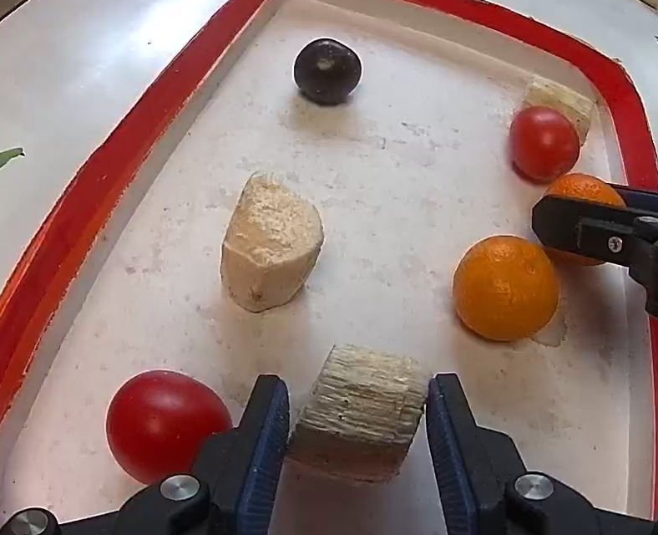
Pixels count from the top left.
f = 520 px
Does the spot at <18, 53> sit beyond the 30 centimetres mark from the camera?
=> no
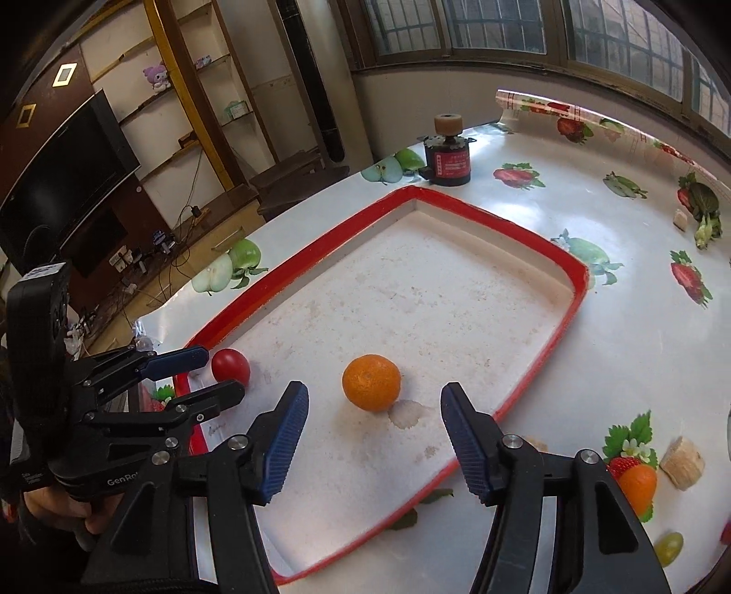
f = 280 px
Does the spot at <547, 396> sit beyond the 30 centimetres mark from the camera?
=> no
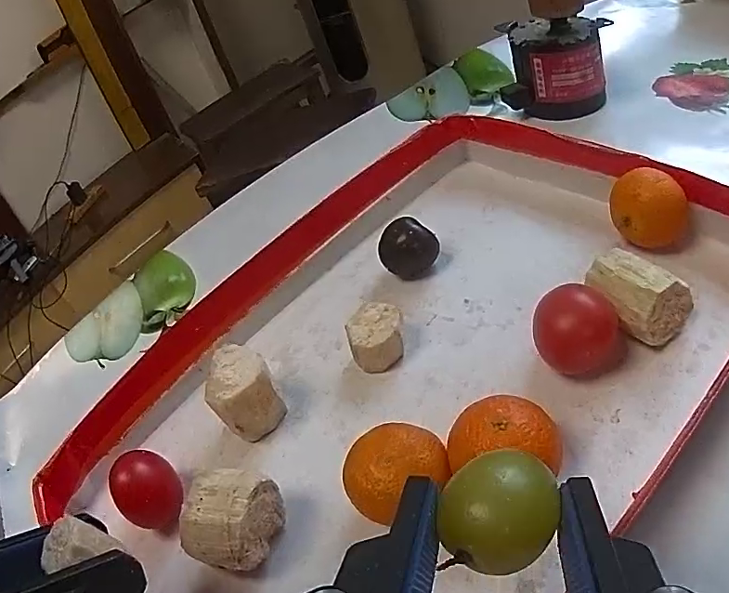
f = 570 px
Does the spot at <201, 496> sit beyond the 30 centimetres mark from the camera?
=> no
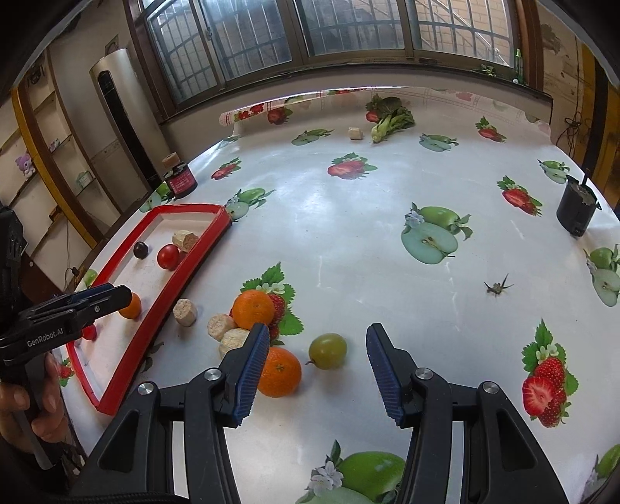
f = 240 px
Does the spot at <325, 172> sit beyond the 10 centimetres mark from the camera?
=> yes
